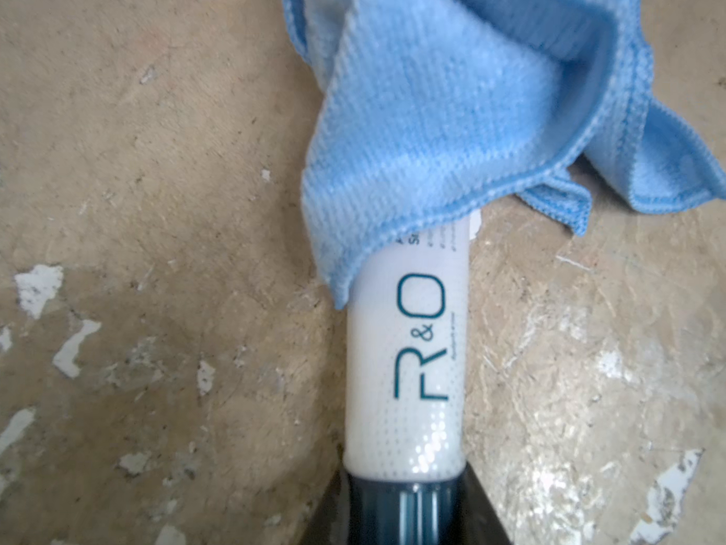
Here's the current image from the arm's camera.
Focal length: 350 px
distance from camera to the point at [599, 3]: 6.9 cm
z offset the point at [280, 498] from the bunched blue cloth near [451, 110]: 2.1 cm
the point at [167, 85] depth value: 14.3 cm
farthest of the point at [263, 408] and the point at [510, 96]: The point at [263, 408]
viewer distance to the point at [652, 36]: 14.1 cm
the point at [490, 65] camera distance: 7.7 cm
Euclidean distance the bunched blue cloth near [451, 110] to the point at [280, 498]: 10.5 cm
